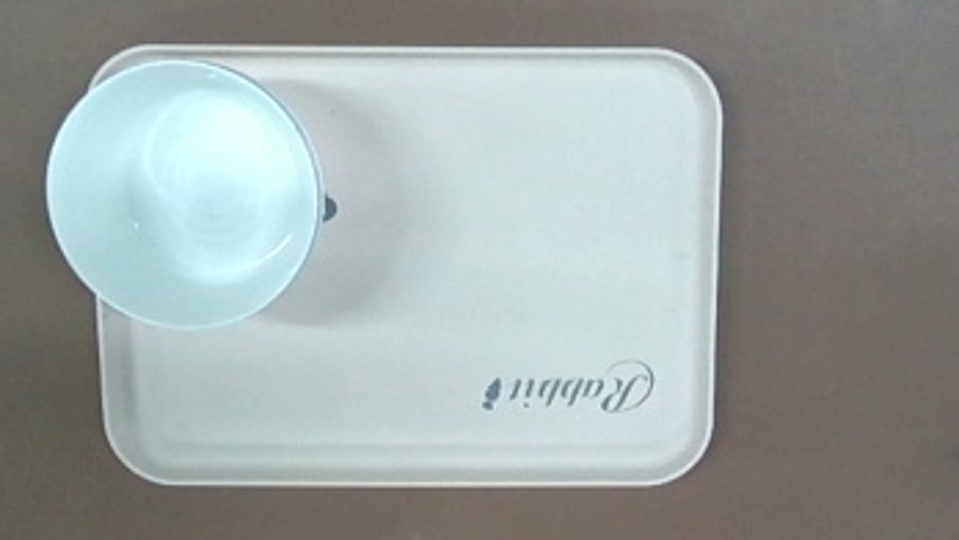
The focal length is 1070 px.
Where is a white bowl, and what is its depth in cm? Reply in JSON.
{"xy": [186, 191], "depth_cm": 51.0}
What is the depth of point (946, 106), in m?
0.52
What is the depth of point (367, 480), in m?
0.55
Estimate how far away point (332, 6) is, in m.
0.51
